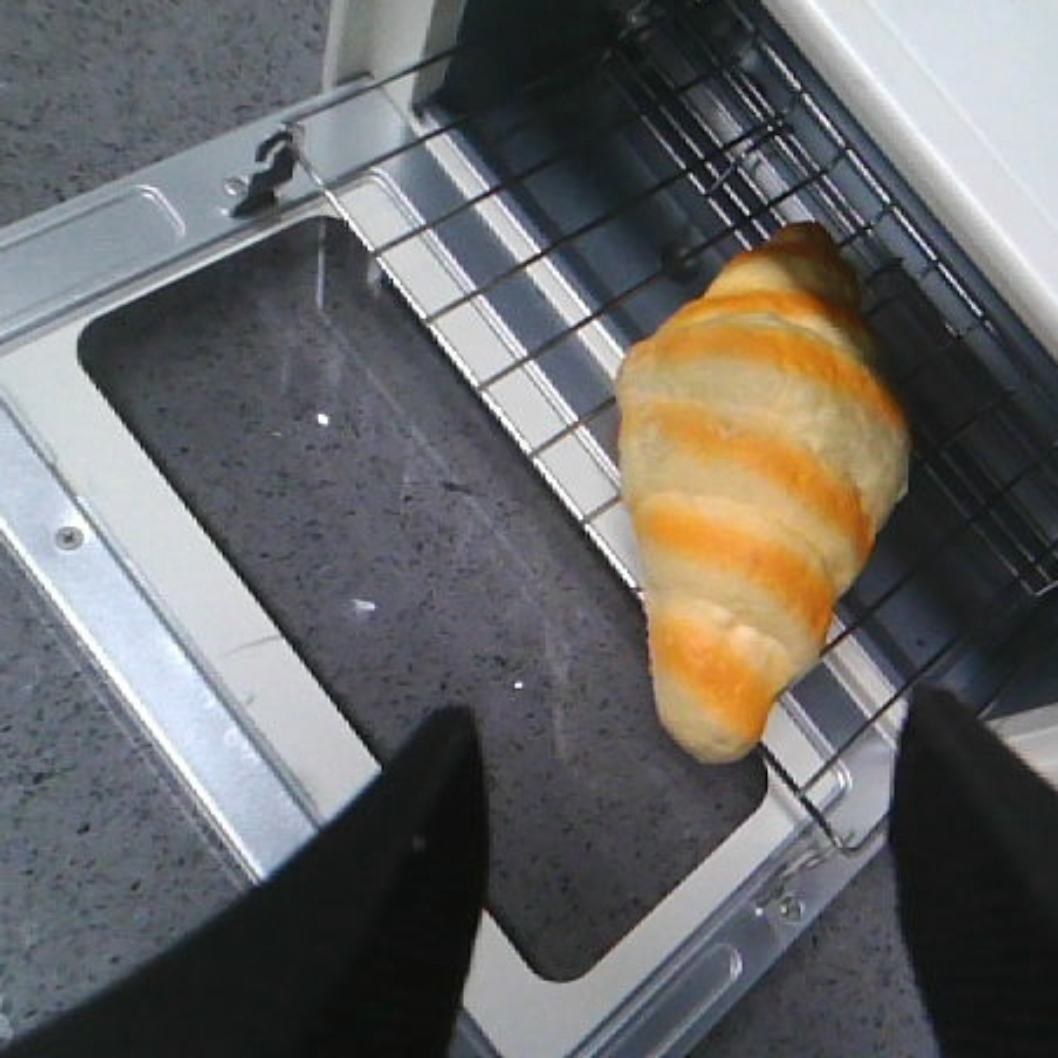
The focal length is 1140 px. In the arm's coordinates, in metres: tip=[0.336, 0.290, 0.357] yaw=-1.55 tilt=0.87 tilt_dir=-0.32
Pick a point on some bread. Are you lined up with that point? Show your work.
Bread: at (764, 427)
Spot straight below the gripper: (397, 948)
Gap right in the image: about 0.064 m
Gap up in the image: about 0.111 m
Image right, in the arm's axes = (cos(yaw), sin(yaw)) = (cos(-1.55), sin(-1.55)) = (0.021, -1.000)
Image up, in the arm's axes = (-sin(yaw), cos(yaw)) = (1.000, 0.021)
Move = gap right * image right + gap up * image up = 0.064 * (0.021, -1.000) + 0.111 * (1.000, 0.021) = (0.112, -0.062) m
Goal = tip + move = (0.336, 0.290) + (0.112, -0.062) = (0.448, 0.228) m
Distance to move = sqrt(0.112^2 + (-0.062)^2) = 0.128 m
Lined up (within 0.02 m)? 0.128 >= 0.02, so no
